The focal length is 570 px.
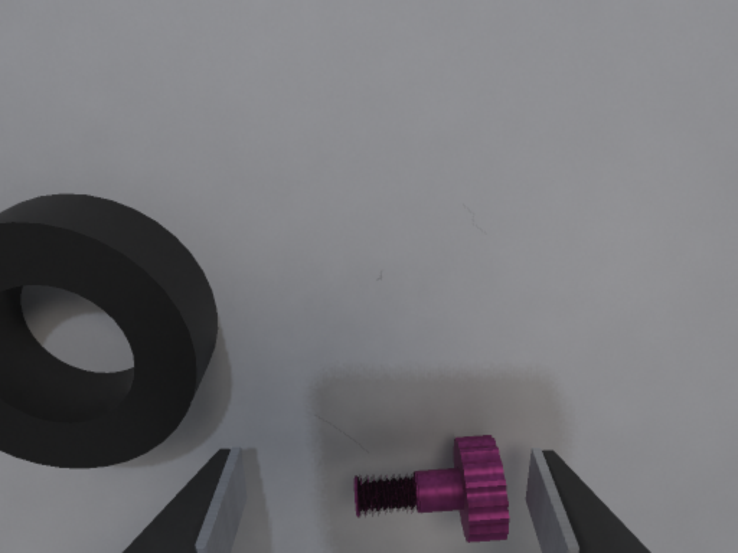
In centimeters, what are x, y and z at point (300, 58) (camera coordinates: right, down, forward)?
(-1.3, -4.2, 10.9)

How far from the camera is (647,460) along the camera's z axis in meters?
0.151

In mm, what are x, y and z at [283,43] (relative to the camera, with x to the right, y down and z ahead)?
(-16, -44, 108)

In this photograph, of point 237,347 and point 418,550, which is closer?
point 237,347

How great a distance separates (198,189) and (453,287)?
60 millimetres

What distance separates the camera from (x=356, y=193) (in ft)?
0.394

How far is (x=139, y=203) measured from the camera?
0.394 ft

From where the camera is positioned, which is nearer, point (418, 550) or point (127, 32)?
point (127, 32)

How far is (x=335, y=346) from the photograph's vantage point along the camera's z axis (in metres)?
0.135

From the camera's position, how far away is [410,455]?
0.149 m

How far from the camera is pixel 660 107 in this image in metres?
0.114

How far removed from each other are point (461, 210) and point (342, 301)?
0.034 metres

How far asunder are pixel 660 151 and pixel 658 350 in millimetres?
49

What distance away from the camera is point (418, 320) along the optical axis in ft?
0.435

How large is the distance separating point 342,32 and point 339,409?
87 mm

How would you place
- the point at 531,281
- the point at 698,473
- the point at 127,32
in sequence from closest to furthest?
the point at 127,32, the point at 531,281, the point at 698,473

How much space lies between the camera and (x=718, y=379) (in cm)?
14.1

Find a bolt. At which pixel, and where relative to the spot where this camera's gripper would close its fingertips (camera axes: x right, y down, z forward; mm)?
(448, 490), offset (15, 3, -2)
